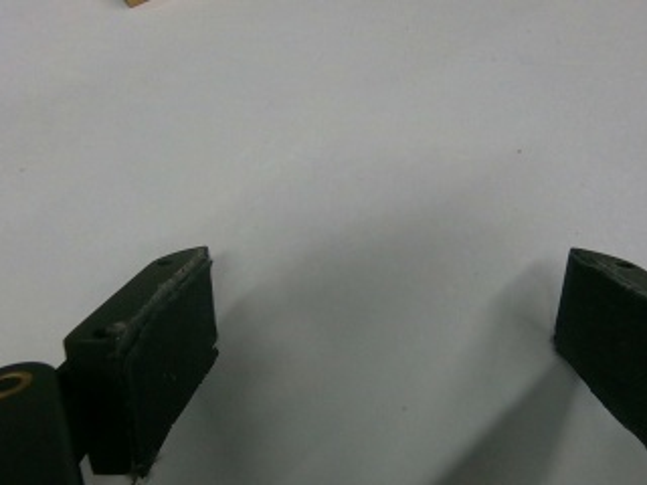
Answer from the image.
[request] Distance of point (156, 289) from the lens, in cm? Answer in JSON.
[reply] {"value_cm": 7.7}
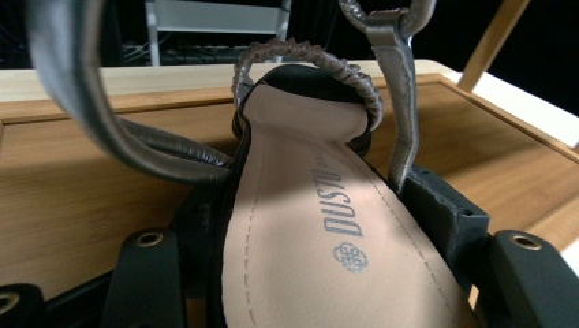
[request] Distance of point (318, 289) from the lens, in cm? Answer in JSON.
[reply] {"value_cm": 6.3}
